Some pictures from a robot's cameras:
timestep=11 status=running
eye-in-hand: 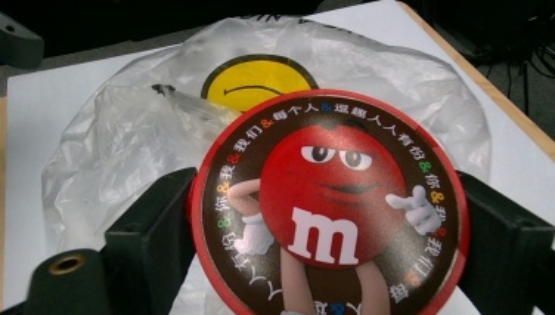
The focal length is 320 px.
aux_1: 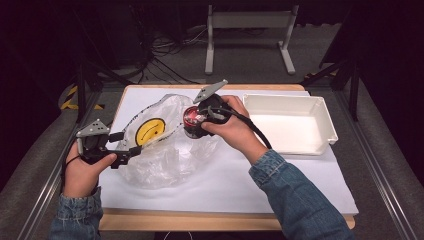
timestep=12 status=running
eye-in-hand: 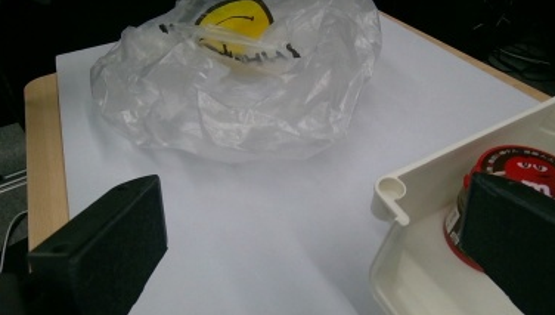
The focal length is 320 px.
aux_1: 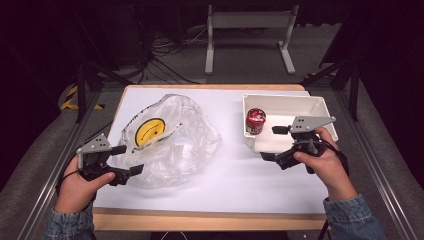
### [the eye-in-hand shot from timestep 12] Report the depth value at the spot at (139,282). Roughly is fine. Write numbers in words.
Three inches.

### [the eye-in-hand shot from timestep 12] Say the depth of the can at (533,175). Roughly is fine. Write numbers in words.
Eight inches.

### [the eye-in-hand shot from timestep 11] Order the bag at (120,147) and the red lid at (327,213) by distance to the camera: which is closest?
The red lid.

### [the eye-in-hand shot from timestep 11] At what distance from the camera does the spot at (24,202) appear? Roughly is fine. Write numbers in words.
Eleven inches.

